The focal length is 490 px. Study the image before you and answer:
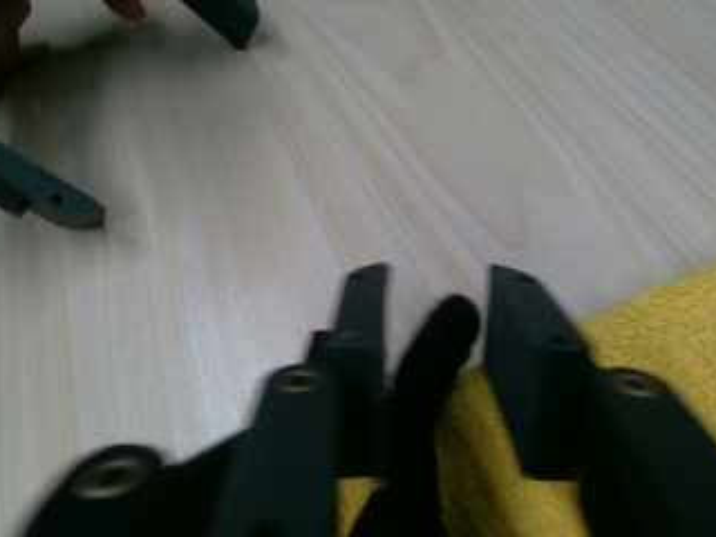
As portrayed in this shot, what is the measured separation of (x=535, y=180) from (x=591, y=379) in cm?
9.1

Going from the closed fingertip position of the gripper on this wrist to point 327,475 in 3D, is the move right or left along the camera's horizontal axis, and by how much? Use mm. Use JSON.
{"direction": "left", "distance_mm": 19}

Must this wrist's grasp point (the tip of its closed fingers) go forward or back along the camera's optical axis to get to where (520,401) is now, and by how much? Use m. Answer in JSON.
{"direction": "back", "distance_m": 0.036}

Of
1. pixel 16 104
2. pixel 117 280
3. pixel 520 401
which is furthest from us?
pixel 16 104

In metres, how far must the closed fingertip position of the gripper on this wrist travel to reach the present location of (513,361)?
0.036

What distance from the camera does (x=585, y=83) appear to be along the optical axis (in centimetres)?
16.1

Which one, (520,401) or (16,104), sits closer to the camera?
(520,401)

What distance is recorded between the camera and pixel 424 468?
0.295ft

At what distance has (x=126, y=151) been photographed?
0.189 m

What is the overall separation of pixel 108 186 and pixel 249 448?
15.5 cm

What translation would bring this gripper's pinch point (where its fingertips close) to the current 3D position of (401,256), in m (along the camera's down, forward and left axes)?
(-0.010, 0.030, 0.003)

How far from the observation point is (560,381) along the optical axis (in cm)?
6.9

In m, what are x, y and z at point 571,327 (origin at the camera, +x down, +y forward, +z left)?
(0.009, 0.073, -0.033)

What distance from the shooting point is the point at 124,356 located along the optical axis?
14.4 cm

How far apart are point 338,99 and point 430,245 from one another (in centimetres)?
7.3

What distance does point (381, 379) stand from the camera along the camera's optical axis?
7.2 centimetres

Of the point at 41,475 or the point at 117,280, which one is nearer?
the point at 41,475

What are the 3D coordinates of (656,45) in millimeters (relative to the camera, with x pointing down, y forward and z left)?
(-78, 163, -105)

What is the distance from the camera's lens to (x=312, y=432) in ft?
0.192

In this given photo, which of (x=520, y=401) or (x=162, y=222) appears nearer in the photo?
(x=520, y=401)

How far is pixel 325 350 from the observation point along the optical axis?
72mm

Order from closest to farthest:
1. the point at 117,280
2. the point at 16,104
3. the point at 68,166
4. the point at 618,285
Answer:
the point at 618,285, the point at 117,280, the point at 68,166, the point at 16,104

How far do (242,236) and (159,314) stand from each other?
3.4cm

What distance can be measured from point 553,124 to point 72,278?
0.164m

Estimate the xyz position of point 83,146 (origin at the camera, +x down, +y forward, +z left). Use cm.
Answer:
(-4.7, 19.5, 10.6)

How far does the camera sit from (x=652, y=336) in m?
0.096
